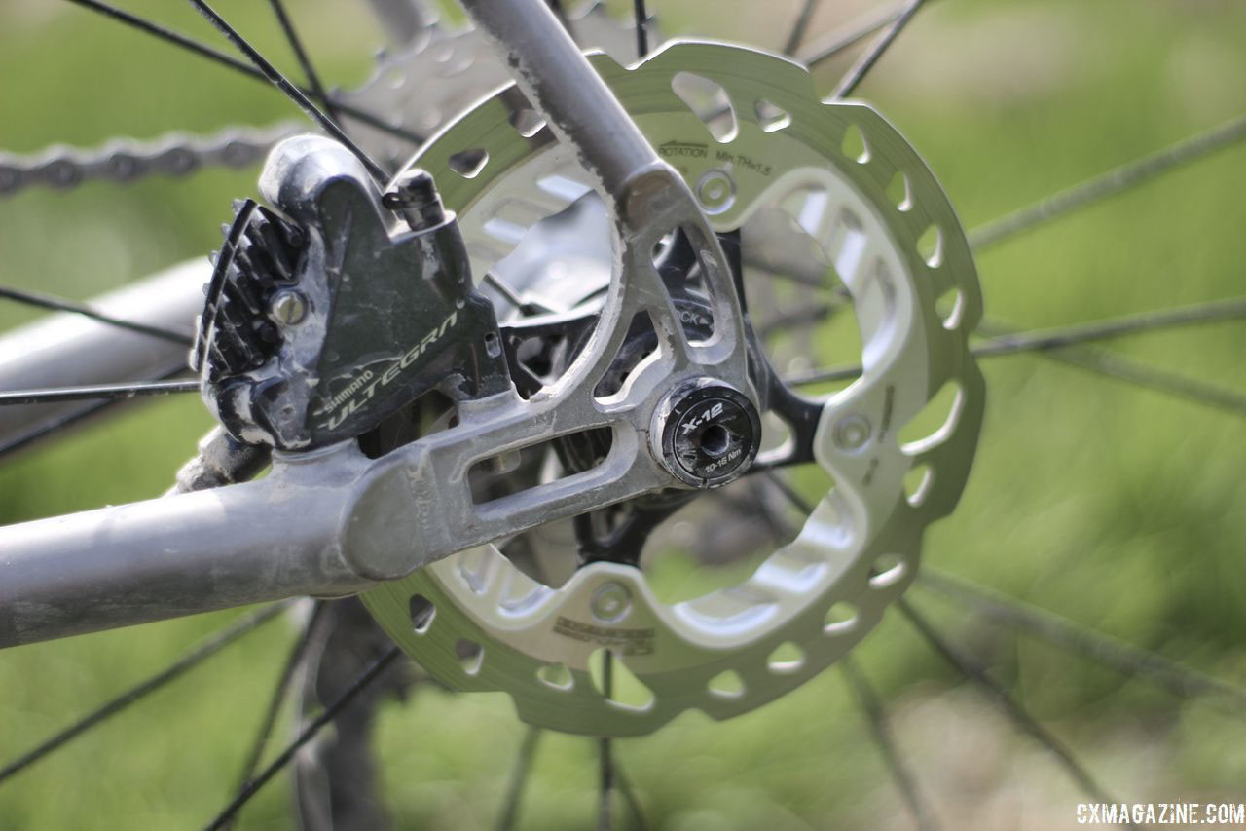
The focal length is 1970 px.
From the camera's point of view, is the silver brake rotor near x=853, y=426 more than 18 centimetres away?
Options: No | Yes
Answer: Yes
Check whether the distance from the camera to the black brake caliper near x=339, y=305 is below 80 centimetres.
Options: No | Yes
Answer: Yes
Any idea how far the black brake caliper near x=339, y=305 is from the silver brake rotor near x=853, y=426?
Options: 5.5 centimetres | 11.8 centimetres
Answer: 11.8 centimetres
